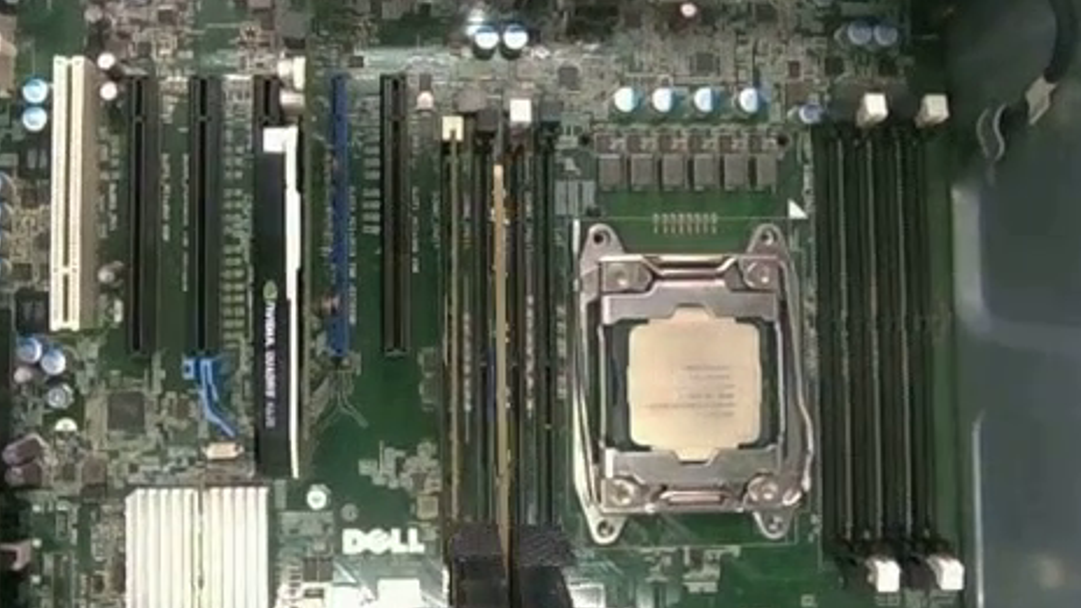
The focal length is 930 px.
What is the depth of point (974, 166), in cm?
30.1
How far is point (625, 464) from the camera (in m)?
0.294
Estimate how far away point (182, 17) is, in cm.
30.3
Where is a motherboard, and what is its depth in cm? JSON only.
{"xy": [385, 255], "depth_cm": 29.2}
